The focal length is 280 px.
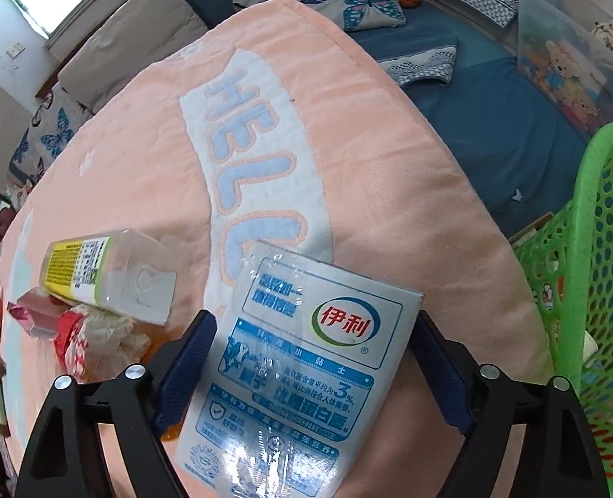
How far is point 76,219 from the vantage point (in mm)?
243

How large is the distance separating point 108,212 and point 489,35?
960mm

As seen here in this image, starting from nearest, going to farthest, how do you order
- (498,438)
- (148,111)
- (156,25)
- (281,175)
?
1. (498,438)
2. (281,175)
3. (148,111)
4. (156,25)

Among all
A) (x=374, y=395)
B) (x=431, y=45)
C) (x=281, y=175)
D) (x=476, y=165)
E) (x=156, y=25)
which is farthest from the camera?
(x=156, y=25)

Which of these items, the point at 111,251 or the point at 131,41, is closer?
the point at 111,251

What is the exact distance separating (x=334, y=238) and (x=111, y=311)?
0.122m

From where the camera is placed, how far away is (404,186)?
13.6cm

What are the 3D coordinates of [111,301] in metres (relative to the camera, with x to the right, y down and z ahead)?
(-0.095, 0.026, 0.112)

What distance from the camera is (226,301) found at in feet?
0.486

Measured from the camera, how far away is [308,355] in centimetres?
8.4

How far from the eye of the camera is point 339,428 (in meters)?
0.074

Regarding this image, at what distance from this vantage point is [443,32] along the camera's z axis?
0.563 m

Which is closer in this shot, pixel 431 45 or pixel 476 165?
pixel 476 165

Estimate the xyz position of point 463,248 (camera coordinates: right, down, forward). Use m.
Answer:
(0.072, 0.000, 0.116)

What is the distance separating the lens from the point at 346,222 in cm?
14.1

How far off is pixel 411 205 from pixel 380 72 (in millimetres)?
119

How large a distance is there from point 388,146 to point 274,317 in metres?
0.113

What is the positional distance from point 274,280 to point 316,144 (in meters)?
0.102

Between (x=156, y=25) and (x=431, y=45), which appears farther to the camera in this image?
(x=156, y=25)

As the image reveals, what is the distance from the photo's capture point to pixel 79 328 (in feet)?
0.325

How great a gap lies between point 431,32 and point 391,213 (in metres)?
0.817

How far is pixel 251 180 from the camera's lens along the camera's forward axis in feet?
0.563

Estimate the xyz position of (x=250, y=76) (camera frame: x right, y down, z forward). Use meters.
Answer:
(-0.051, -0.154, 0.215)
